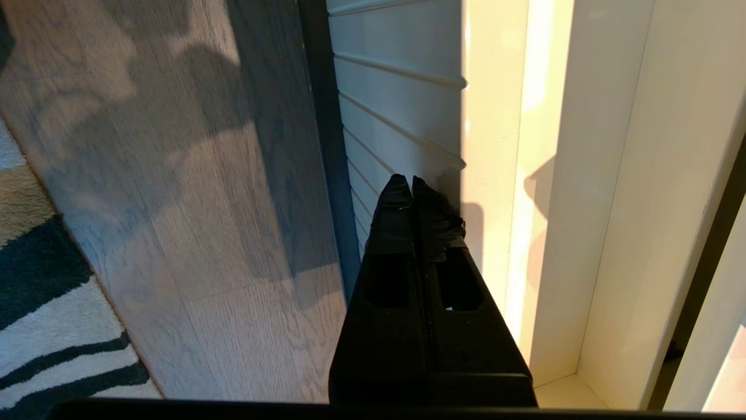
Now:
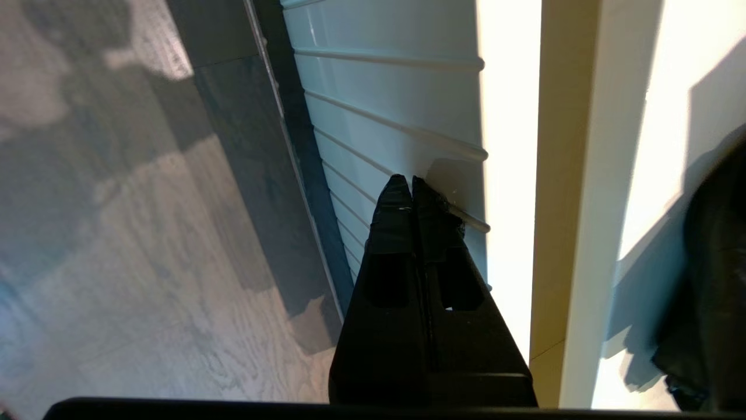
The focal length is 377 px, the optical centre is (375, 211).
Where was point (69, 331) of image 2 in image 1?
[184, 270]
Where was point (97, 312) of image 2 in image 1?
[208, 257]
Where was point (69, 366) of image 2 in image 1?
[178, 301]
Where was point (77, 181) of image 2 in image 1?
[217, 139]
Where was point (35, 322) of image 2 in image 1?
[161, 257]
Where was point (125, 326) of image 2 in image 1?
[227, 274]
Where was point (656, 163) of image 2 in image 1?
out of view
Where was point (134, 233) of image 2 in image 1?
[251, 192]
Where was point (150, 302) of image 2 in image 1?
[251, 257]
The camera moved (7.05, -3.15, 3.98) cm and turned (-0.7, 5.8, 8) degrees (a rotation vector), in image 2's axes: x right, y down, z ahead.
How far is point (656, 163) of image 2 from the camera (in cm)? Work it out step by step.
Same point in image 1: out of view, so can't triangulate
Depth ≈ 12.2 cm
